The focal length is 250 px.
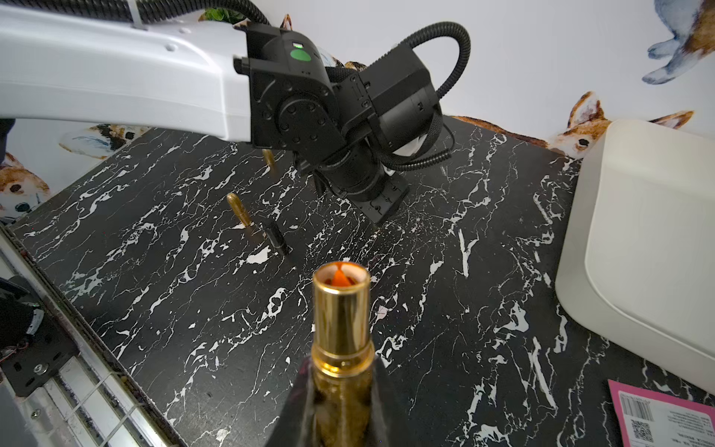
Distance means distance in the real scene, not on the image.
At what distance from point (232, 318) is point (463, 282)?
351 millimetres

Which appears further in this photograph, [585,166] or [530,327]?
[585,166]

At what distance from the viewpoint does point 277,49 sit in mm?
182

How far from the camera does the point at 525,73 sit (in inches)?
18.67

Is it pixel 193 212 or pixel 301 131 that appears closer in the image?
pixel 301 131

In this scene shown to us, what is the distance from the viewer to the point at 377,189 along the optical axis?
299mm

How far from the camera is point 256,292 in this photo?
0.391m

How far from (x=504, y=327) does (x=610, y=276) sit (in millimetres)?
184

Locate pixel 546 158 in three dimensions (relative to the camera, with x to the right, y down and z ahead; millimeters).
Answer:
(396, -124, 495)

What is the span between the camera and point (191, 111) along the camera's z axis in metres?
0.153

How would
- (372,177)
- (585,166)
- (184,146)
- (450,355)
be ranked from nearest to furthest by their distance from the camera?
(372,177) → (450,355) → (585,166) → (184,146)

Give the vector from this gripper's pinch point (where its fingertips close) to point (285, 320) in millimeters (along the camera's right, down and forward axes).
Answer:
(-90, 79, 271)

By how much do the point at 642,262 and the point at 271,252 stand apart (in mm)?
577

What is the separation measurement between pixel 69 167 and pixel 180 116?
0.696 meters

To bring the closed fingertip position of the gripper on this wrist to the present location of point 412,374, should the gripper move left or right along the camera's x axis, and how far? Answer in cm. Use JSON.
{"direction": "right", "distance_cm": 8.4}

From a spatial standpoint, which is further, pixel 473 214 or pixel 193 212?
pixel 193 212

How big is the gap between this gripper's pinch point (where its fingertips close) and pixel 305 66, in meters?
0.174

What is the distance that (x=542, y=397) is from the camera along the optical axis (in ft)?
0.993

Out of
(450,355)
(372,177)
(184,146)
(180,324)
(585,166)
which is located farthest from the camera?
(184,146)

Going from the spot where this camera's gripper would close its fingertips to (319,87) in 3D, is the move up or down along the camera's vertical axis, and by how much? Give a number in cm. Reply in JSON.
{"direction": "up", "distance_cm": 14.0}

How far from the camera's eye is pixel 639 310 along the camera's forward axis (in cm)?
34.4

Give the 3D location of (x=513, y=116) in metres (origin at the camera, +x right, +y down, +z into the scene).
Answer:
(0.355, -0.217, 0.531)

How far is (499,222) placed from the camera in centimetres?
43.0

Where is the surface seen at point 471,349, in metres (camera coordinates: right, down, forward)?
(0.166, 0.154, 0.333)

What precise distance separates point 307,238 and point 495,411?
0.338m

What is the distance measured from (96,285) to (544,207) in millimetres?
769

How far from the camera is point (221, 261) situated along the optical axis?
42.2 cm
